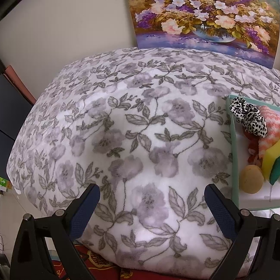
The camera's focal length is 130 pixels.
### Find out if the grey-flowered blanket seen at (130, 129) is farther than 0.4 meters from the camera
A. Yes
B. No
B

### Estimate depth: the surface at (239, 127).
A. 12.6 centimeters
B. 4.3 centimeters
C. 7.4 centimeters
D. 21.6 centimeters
D

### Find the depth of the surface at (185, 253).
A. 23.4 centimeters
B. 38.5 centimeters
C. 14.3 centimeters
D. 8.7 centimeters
C

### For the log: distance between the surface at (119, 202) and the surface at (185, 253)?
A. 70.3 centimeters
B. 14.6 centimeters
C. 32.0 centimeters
B

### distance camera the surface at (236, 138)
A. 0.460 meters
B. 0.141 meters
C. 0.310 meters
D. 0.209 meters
D

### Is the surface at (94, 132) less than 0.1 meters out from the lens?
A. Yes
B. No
B

